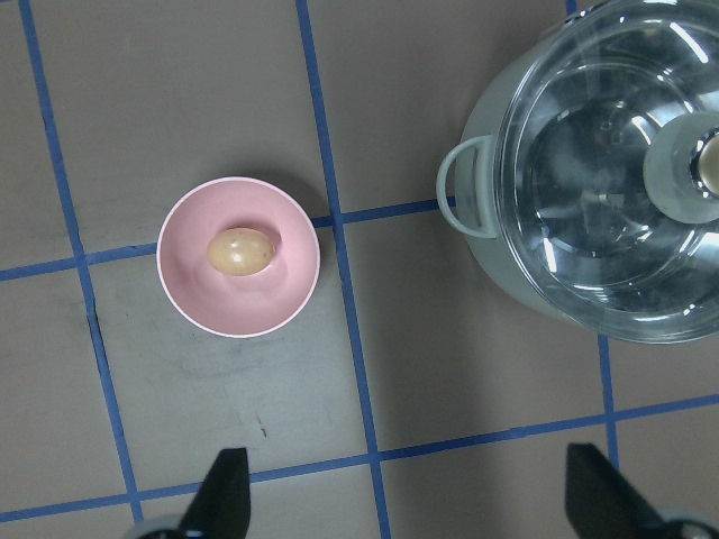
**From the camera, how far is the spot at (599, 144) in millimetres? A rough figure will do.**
450 mm

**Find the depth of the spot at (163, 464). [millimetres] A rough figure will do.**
511 mm

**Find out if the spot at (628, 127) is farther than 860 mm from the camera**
no

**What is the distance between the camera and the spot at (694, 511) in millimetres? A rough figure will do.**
538 mm

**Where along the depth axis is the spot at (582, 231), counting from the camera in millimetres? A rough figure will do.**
447 mm

